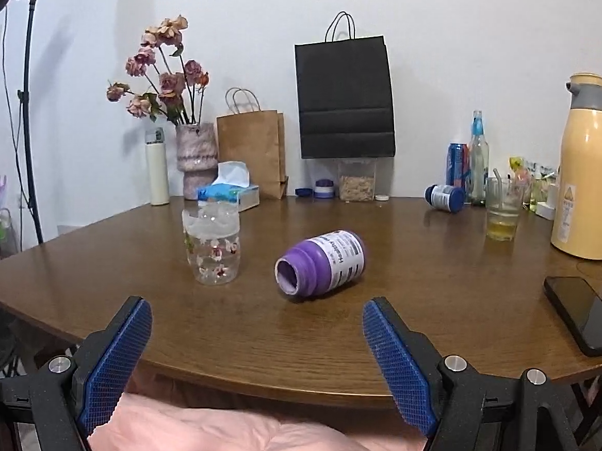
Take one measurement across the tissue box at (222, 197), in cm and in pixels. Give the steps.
Physical span ≈ 16.1 cm
Opposite edges: (197, 197), (259, 198)
Span in the image = √((259 − 197)² + (198 − 197)²) = 62 px
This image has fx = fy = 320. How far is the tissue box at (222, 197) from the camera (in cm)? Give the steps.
Distance from the camera = focal length × physical span / span in the image = 320 × 16.1 / 62 = 83.1 cm
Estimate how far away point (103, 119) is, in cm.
116.8
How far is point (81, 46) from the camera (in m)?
1.130
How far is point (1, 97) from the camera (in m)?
1.398
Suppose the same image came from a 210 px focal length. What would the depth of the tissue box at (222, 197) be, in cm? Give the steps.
Distance from the camera = focal length × physical span / span in the image = 210 × 16.1 / 62 = 54.5 cm
